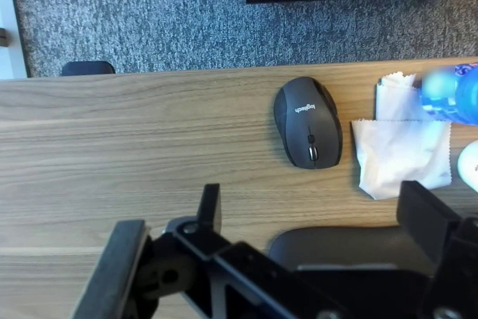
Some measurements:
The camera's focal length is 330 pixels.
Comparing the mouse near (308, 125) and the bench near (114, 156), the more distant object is the bench.
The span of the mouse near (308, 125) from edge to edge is 6.3 cm.
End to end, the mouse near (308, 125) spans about 10.3 cm.
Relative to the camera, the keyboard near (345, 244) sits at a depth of 39.2 cm.
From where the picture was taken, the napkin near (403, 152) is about 36.8 cm away.
